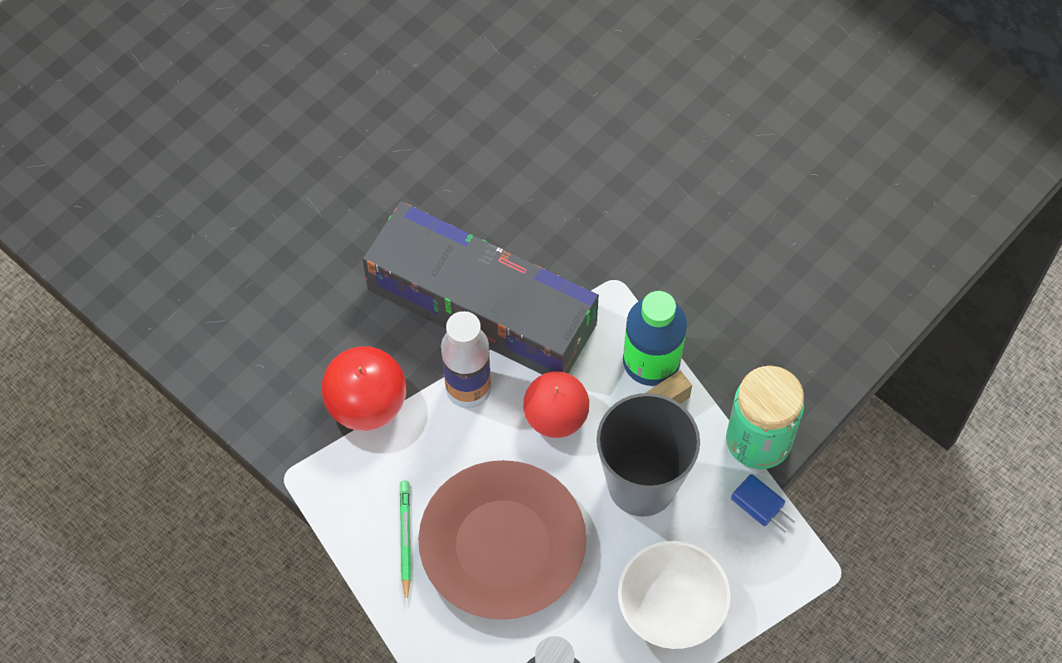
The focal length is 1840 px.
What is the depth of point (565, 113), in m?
1.877
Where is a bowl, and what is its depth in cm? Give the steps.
Location: (674, 594)
Edge pixels: (618, 595), (729, 595)
Apparent span = 729 - 618 = 111 px
Real span ≈ 9.8 cm
Distance from the camera = focal length × real span / apparent span = 1840 × 9.8 / 111 = 162.5 cm
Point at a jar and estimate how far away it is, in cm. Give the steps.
Location: (765, 417)
Edge pixels: (733, 407), (798, 428)
Apparent span = √((798 - 733)² + (428 - 407)²) = 68 px
Real span ≈ 6.0 cm
Distance from the camera = focal length × real span / apparent span = 1840 × 6.0 / 68 = 162.4 cm
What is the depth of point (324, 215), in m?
1.826
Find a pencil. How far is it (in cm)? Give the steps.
Location: (405, 537)
Edge pixels: (404, 481), (406, 603)
Apparent span = √((406 - 404)² + (603 - 481)²) = 122 px
Real span ≈ 11.5 cm
Distance from the camera = focal length × real span / apparent span = 1840 × 11.5 / 122 = 173.4 cm
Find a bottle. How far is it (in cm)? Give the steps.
Location: (654, 339)
Edge pixels: (625, 335), (684, 341)
Apparent span = √((684 - 625)² + (341 - 335)²) = 59 px
Real span ≈ 5.4 cm
Distance from the camera = focal length × real span / apparent span = 1840 × 5.4 / 59 = 168.4 cm
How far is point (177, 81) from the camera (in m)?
1.895
